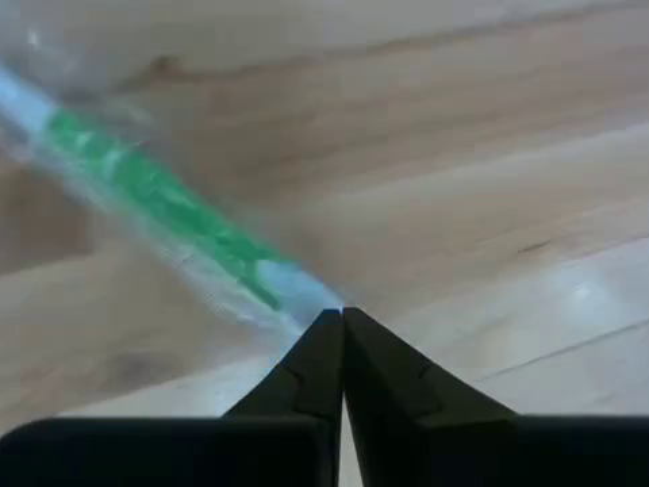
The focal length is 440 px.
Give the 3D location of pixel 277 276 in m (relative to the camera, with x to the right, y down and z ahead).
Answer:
(-0.012, 0.008, 0.111)

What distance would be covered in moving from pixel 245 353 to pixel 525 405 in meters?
0.128

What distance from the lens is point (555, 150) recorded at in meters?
0.122

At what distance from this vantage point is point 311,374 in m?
0.070

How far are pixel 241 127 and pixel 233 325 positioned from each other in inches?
2.03

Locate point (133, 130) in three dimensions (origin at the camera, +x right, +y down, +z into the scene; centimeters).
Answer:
(-3.7, -2.2, 8.4)

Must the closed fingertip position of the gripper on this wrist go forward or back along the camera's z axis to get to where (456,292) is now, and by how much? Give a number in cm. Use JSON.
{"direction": "forward", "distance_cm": 2.7}

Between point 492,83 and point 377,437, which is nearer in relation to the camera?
point 377,437

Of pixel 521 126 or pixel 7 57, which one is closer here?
pixel 7 57

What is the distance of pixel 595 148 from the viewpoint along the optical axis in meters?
0.127

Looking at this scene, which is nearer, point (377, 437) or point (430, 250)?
point (377, 437)

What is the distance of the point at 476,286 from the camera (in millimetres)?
138

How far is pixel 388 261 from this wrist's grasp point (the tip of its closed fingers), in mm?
23

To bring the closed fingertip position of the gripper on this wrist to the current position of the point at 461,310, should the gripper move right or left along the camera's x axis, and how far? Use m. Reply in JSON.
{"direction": "right", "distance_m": 0.039}

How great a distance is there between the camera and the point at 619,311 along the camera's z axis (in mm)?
173

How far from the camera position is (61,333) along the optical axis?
9.8cm

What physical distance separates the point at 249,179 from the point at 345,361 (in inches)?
1.73

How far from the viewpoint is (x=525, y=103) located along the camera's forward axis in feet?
0.366

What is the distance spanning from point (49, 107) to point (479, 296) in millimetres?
125

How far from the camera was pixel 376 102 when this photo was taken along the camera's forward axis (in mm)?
98

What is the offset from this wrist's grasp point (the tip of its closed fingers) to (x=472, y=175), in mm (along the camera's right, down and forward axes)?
(34, -38, 7)

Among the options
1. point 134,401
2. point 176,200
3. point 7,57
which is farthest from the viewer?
point 134,401

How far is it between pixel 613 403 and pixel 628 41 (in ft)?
0.558

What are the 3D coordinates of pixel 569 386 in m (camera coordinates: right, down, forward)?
(0.104, 0.060, 0.188)

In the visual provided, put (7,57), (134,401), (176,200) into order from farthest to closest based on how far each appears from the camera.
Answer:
(134,401) > (176,200) > (7,57)

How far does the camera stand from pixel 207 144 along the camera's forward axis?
0.294 ft

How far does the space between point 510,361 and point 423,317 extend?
0.168 ft
